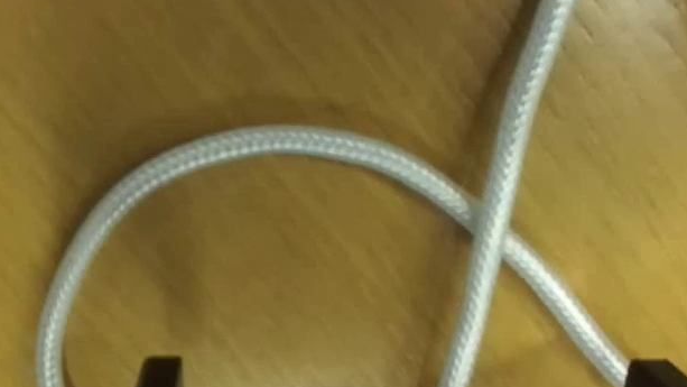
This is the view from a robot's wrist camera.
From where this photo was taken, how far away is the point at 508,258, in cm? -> Close to 18.0 cm.
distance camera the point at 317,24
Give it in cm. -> 17.1 cm or so.
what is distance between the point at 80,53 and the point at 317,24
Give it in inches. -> My estimate is 1.9 in.
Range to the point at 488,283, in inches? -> The depth is 7.0 in.
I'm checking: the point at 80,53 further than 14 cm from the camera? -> Yes.
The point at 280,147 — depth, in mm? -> The camera is 172 mm from the point at 280,147.
